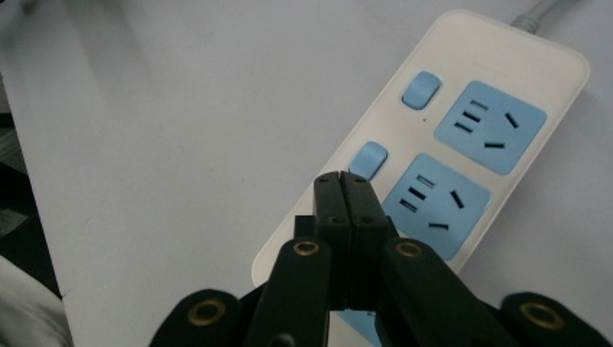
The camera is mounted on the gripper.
Compared with the spot now at the image centre, does the blue switches slip out of the picture earlier or later when the camera turns left?
Answer: earlier
Suppose another picture is butted against this photo's left edge. Is the blue switches nearer that shared border than the opposite edge?
Answer: no
Does hugging the right side of the frame give more or less clearance from the power strip than hugging the left side?
Answer: less
Suppose two grippers wait at opposite side edges of the image. Which one, right or left, has the shorter reach to the power strip?
Answer: right
